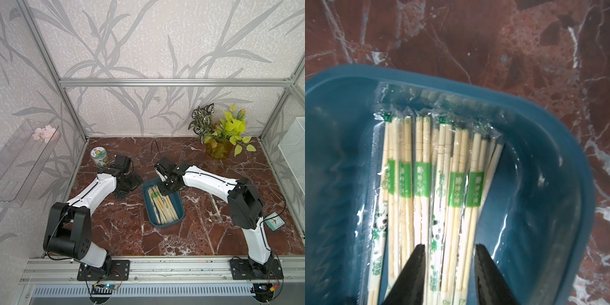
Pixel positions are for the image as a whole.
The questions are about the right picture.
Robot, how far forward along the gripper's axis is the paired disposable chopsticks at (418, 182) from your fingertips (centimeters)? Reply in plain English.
Projected onto the approach axis, the distance from the fingertips to the paired disposable chopsticks at (418, 182) comes to 5.4 centimeters.
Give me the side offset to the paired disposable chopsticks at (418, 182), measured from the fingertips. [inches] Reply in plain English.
Lining my fingers up with the paired disposable chopsticks at (418, 182) takes a sideways move of 1.0 inches to the left.
